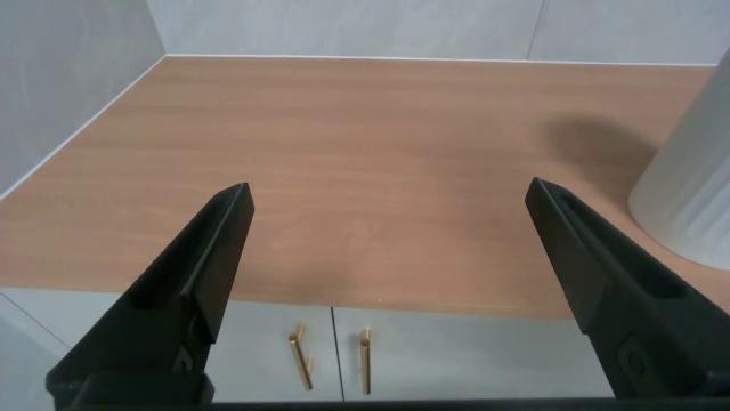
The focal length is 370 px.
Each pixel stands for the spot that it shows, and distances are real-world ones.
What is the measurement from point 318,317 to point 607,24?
0.794 meters

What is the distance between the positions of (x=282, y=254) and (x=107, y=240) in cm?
20.7

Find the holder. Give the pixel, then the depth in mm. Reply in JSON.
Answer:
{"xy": [696, 183], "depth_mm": 377}

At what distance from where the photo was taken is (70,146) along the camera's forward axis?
55.6 centimetres

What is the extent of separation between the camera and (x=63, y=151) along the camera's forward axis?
0.549 meters

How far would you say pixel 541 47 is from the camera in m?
0.781

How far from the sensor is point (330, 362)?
52.7 cm

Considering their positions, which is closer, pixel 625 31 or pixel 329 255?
pixel 329 255

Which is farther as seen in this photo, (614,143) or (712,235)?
(614,143)

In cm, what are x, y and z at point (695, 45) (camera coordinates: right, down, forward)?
(68.1, -33.1, 76.4)

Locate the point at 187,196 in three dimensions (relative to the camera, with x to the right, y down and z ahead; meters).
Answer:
(-0.227, -0.013, 0.480)

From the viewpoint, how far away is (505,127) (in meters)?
0.613

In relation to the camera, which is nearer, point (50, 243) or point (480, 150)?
point (50, 243)

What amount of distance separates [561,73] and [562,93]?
92 millimetres

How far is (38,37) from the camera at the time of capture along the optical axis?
534 millimetres

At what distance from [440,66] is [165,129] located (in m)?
0.540

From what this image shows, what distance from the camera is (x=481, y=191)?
1.634 ft

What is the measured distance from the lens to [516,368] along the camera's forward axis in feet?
1.670
